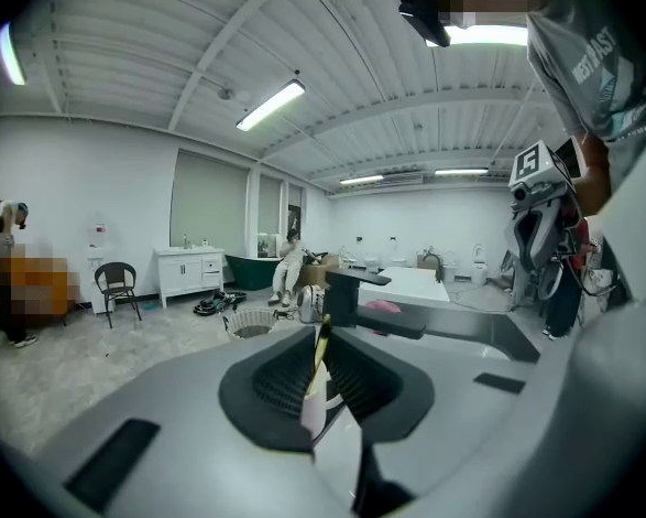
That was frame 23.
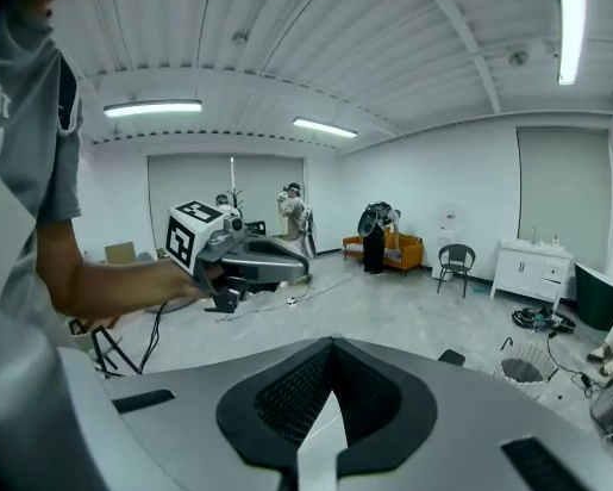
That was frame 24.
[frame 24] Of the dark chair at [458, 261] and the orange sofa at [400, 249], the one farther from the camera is the orange sofa.
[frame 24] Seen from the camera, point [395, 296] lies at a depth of 224 centimeters.
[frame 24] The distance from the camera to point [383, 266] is 334 centimeters.
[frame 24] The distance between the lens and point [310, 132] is 343 centimeters.
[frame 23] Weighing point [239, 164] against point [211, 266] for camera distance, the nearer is point [211, 266].
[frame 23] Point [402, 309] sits 53 centimeters from the camera.
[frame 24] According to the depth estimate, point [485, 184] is 190 centimeters from the camera.
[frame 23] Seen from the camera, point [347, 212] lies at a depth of 552 centimeters.
